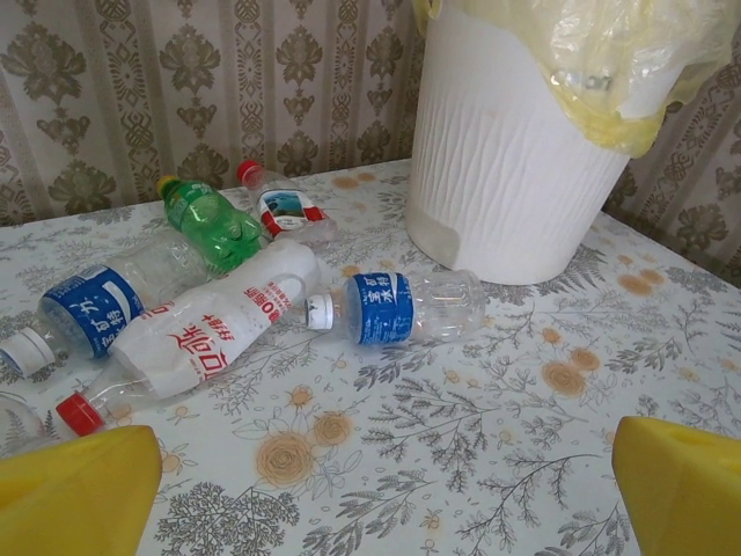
(1) From the wrist camera, does the green bottle seen at (225, 232) show up left or right of the gripper?
Solution: left
(2) Looking down the gripper's axis, how far ahead of the tips is the green bottle seen at (225, 232)? Round it.
Solution: 35 cm
